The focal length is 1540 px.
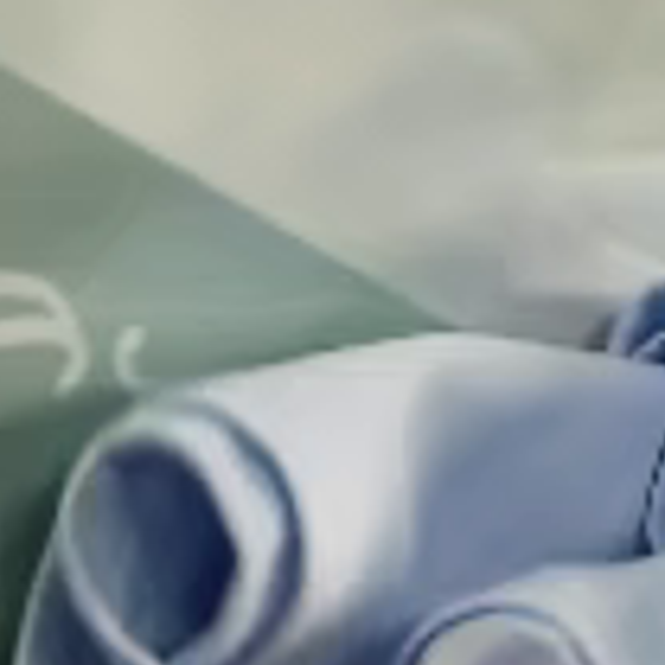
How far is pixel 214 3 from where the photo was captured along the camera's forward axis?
0.12 metres

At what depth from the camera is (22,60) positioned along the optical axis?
114mm

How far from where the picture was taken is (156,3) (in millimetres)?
121

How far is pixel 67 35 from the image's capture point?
116 mm
